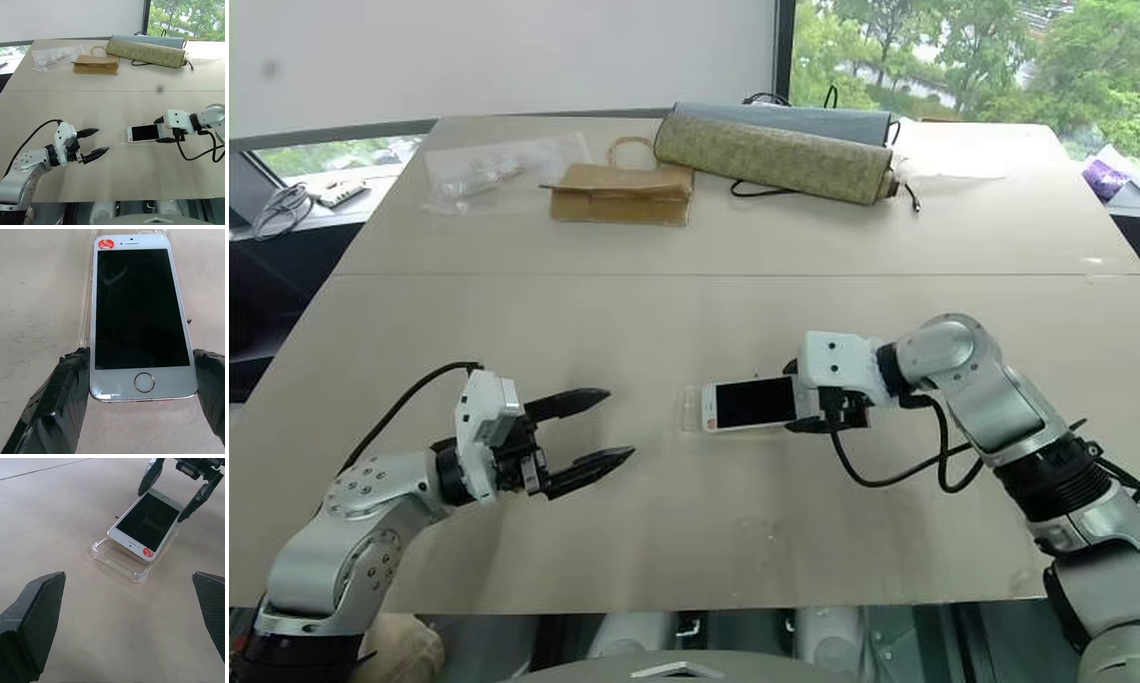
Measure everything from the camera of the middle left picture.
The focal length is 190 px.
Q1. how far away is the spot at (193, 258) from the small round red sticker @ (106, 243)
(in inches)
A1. 3 inches

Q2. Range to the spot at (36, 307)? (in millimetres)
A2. 130 millimetres

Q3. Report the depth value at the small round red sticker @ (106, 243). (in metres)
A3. 0.13 metres

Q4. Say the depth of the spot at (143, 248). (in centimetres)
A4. 13 centimetres

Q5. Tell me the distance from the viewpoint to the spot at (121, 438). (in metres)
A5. 0.10 metres

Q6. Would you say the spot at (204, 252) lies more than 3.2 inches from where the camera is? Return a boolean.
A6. True

